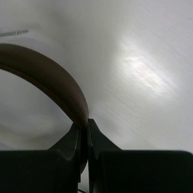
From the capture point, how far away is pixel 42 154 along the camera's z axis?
33 millimetres

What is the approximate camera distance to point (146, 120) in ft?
0.616

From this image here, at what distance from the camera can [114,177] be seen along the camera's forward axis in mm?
31

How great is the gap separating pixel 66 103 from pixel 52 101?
8.6 centimetres

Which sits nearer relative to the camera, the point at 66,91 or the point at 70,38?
the point at 66,91

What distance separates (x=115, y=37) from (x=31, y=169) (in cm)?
14.8

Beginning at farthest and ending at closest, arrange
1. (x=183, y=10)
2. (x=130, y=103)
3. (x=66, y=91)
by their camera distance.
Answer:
1. (x=130, y=103)
2. (x=183, y=10)
3. (x=66, y=91)

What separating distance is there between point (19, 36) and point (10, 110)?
89 millimetres

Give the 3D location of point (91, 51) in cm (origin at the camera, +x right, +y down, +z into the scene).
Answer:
(-0.5, -4.6, 16.1)

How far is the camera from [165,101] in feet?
0.587

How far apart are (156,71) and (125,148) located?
0.102 meters

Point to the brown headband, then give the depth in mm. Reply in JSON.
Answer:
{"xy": [36, 70], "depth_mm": 95}

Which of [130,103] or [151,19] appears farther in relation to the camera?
[130,103]

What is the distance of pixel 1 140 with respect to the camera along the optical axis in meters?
0.204

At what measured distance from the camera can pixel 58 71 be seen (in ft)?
0.346

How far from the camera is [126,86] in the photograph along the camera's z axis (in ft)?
0.570

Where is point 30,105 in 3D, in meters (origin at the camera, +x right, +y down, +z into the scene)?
(-0.078, 0.011, 0.184)

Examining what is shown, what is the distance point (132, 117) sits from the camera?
0.613ft
